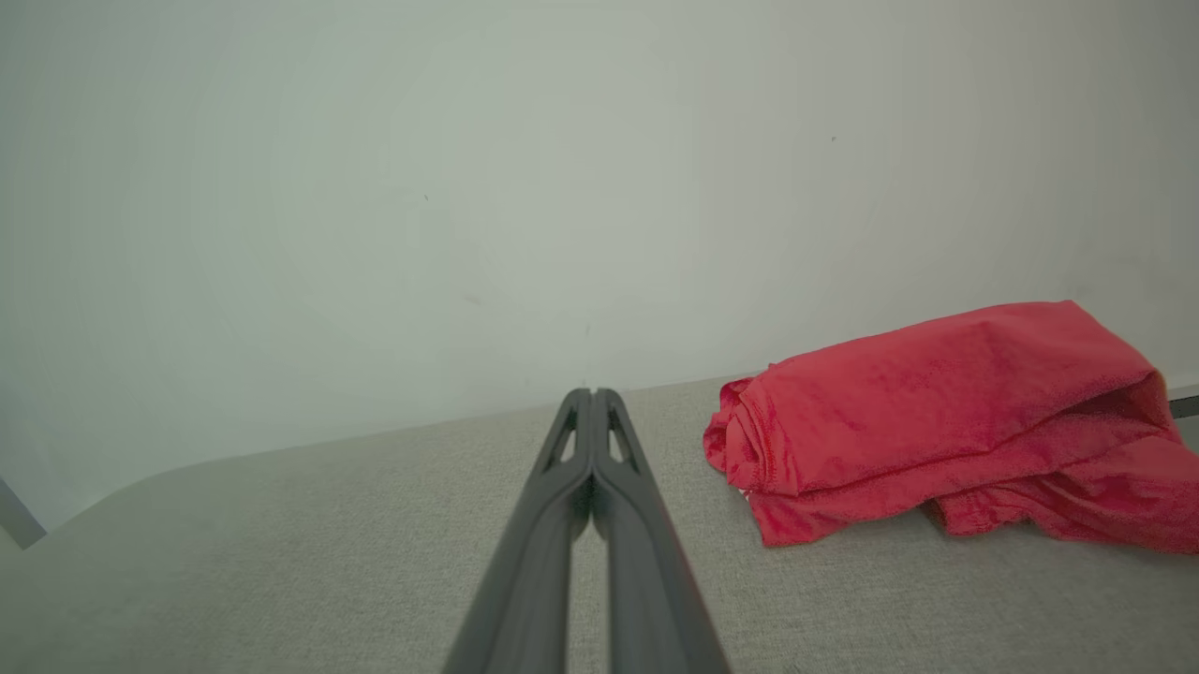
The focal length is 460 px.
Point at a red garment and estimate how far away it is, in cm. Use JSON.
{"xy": [988, 413], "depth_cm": 22.9}
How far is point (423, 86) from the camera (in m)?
0.61
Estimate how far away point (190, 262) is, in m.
0.73
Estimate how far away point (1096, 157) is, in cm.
55.7
